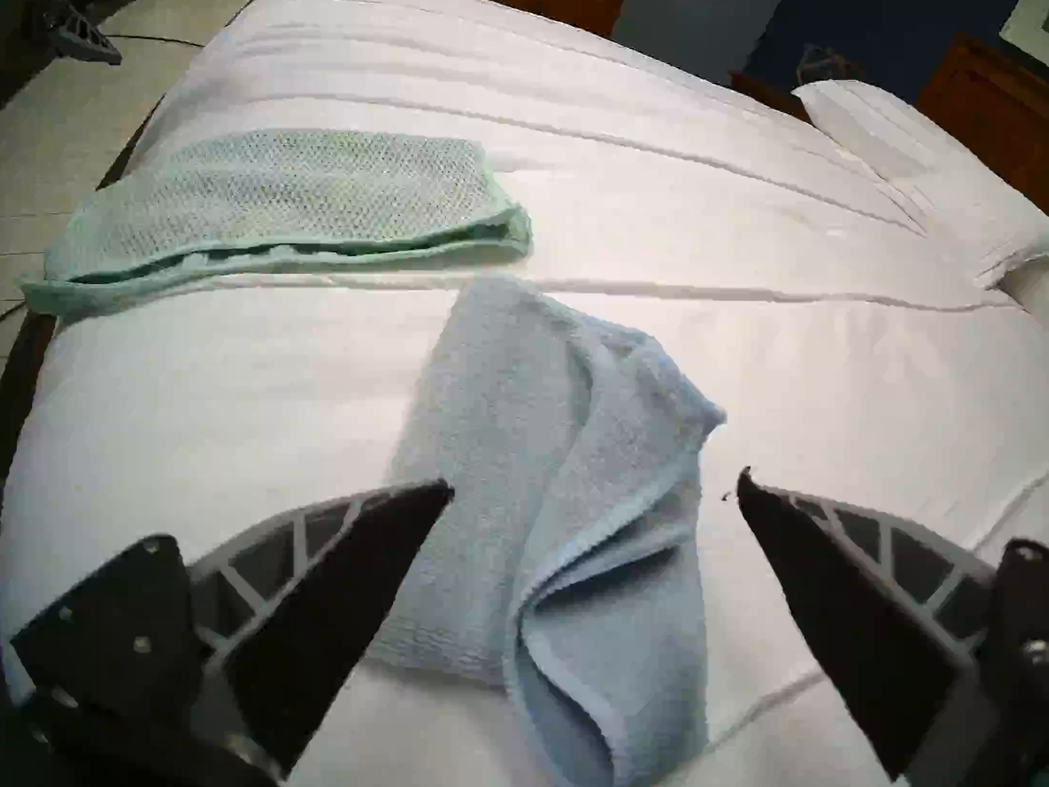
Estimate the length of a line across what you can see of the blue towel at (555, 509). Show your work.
Actual size ≈ 14.9 cm
Endpoints: (531, 731), (578, 311)
Apparent size = sqrt((578 - 531)^2 + (731 - 311)^2) = 423 px
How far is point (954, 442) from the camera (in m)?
0.309
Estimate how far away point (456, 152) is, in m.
0.316
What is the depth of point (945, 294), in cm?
58.2
